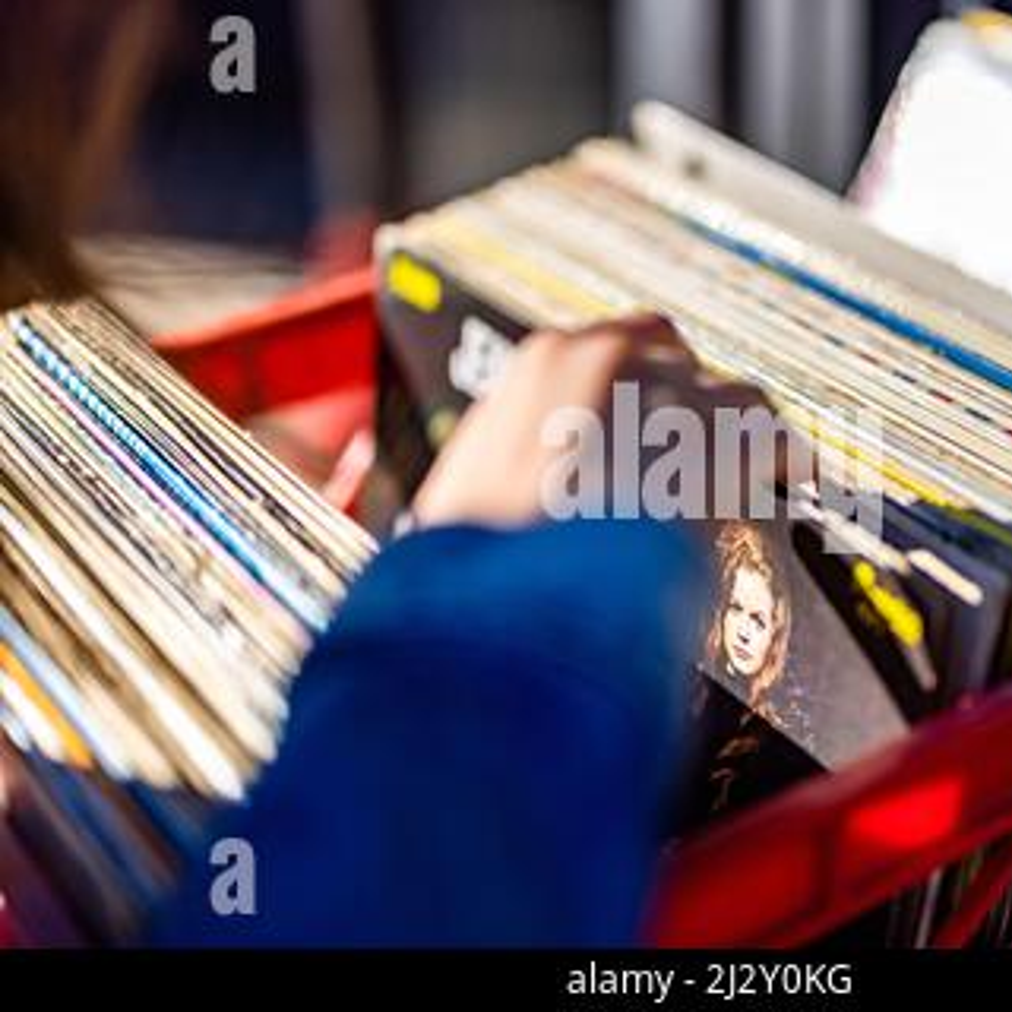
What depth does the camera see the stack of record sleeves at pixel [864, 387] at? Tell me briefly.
Around 1171 millimetres.

